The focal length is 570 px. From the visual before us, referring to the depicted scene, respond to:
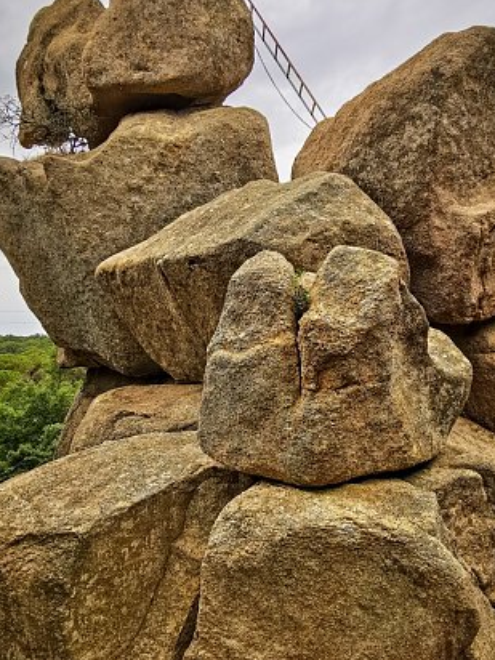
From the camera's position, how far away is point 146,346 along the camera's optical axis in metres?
9.99

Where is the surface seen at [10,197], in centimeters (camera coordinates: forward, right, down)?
(1190, -472, -264)

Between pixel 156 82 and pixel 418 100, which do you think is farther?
pixel 156 82

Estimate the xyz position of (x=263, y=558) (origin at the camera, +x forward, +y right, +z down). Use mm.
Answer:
(5211, 153, 2126)

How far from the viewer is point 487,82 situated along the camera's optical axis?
9.36m

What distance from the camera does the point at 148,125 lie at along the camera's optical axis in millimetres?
12306

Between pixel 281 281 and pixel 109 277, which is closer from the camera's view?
pixel 281 281

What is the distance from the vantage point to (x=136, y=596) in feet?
19.8

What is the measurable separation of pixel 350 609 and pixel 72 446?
6.97 m

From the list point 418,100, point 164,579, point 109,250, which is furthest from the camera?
point 109,250

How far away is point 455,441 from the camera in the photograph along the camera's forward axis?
7.97 meters

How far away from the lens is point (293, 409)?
594cm

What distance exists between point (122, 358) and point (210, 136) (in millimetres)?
4880

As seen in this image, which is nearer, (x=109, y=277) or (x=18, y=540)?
(x=18, y=540)

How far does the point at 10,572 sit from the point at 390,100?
850 centimetres

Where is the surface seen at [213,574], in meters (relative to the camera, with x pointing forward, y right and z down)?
(5.35, -0.31, 2.32)

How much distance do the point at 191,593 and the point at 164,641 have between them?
1.74ft

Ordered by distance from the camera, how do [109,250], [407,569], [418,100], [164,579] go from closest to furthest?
[407,569], [164,579], [418,100], [109,250]

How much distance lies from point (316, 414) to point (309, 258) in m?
2.64

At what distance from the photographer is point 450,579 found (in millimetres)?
5020

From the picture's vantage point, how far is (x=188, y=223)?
9.89 m

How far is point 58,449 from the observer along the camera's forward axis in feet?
40.2

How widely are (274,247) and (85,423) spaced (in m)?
5.16
